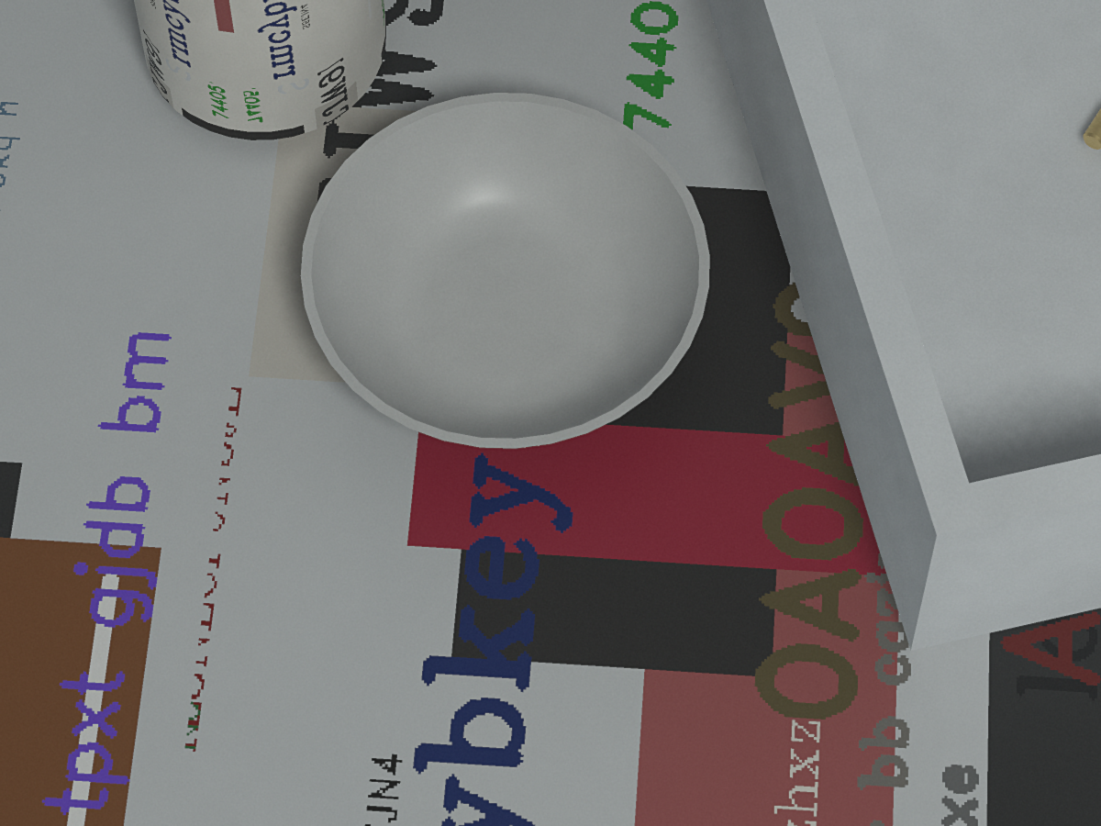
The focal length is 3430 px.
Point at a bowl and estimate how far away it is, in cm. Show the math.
Location: (505, 270)
Edge pixels: (301, 270), (708, 270)
Span in pixels = 708 - 301 = 407 px
True span ≈ 11.6 cm
Depth = focal length × true span / span in pixels = 3430 × 11.6 / 407 = 97.8 cm
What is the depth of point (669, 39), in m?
1.046
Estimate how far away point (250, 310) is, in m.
1.003
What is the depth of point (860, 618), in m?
0.958
